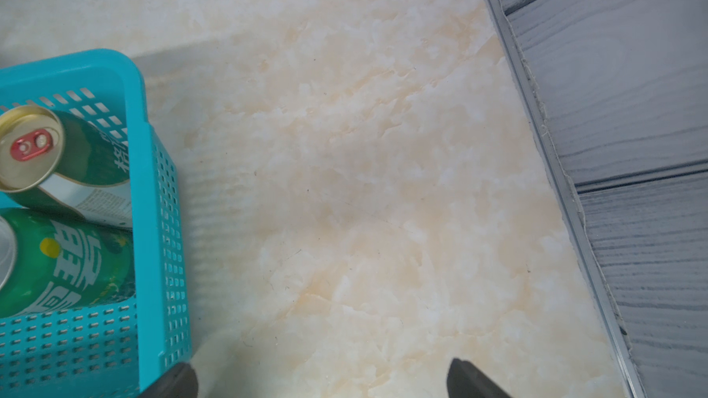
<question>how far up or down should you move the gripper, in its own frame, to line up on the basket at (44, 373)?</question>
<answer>5.7in down</answer>
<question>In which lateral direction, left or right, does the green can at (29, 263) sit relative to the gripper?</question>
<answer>left</answer>
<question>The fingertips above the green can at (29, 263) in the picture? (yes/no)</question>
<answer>no</answer>
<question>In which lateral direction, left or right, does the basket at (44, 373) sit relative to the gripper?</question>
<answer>left</answer>
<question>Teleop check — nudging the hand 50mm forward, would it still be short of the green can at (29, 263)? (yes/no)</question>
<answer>yes</answer>
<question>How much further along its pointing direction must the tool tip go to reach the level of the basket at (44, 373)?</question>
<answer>around 3.7in</answer>
